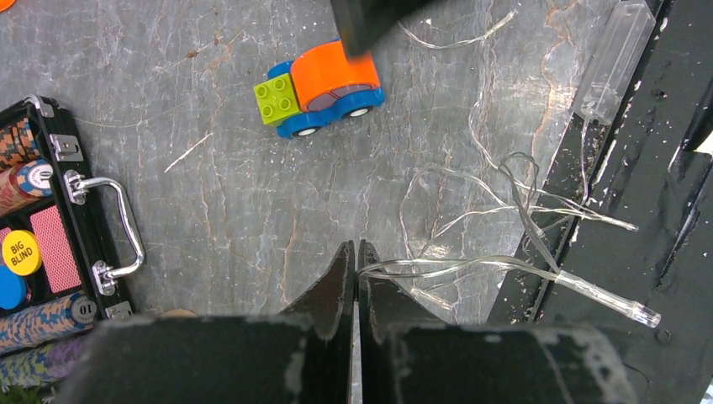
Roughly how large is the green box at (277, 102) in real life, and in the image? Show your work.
Actual span ≈ 3.4 cm
Edges: (270, 80), (284, 121)
Span in pixels = √((284 - 270)² + (121 - 80)²) = 43 px
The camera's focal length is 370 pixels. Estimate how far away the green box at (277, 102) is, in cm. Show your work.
Distance from the camera = focal length · actual span / span in pixels = 370 · 3.4 / 43 = 29.3 cm
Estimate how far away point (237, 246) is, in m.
0.349
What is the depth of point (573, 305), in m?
0.271
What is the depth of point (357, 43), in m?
0.150
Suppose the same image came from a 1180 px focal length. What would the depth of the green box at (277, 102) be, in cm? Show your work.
Distance from the camera = focal length · actual span / span in pixels = 1180 · 3.4 / 43 = 93.3 cm
